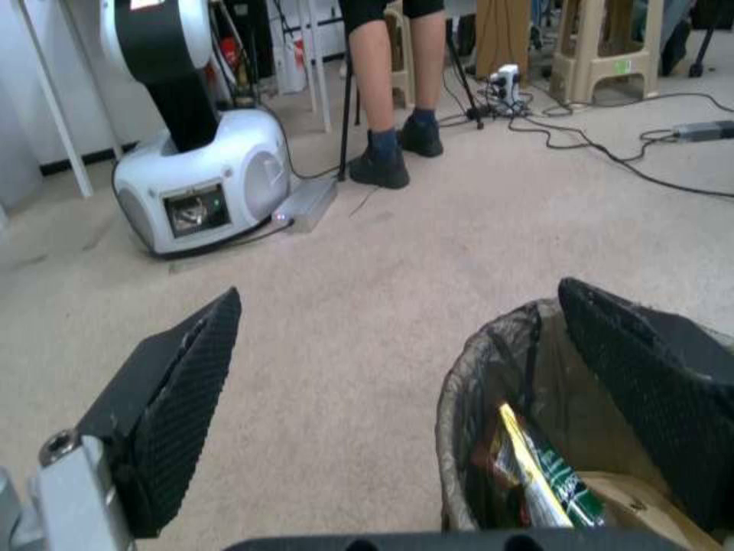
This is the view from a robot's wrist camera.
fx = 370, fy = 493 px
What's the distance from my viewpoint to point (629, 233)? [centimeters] The depth is 85.2 centimeters.
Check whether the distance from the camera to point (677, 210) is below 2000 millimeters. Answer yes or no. Yes.
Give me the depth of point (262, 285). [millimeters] I'd say 885 millimeters.
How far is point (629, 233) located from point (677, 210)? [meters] 0.159 meters
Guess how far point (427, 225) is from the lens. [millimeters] It's roughly 1003 millimeters from the lens.
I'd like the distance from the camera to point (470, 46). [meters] Point (470, 46) sits about 2.273 meters away.
